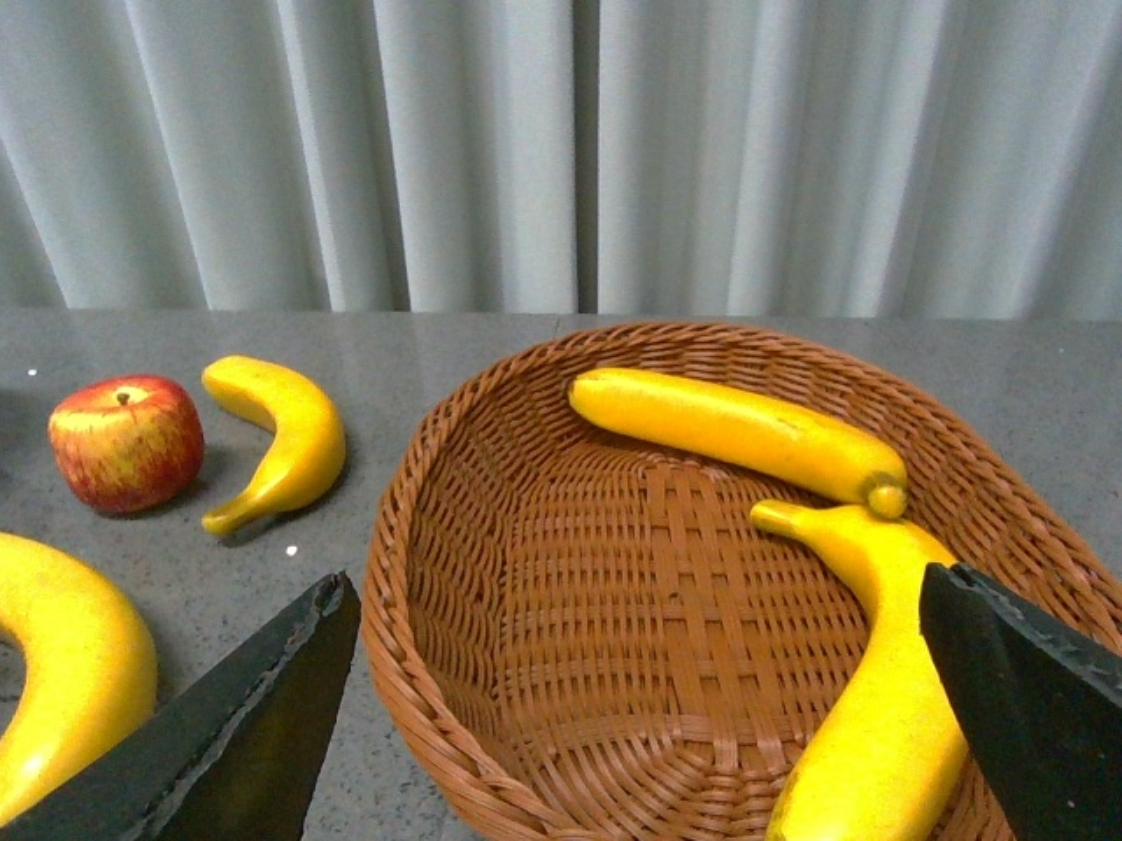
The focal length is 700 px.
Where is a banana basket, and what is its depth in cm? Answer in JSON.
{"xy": [605, 661], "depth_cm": 27.6}
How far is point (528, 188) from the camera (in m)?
0.605
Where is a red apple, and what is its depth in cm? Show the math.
Position in the image: (127, 433)
Endpoints: (109, 378), (147, 506)
Size in the image = √((147 − 109)² + (506 − 378)²) = 134 px
True size ≈ 7.3 cm
Distance from the camera = focal length × true size ÷ size in the image = 700 × 7.3 ÷ 134 = 38.1 cm
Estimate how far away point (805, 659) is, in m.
0.278
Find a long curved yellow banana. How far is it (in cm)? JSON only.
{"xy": [83, 638], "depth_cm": 25.5}
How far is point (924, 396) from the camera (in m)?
0.344
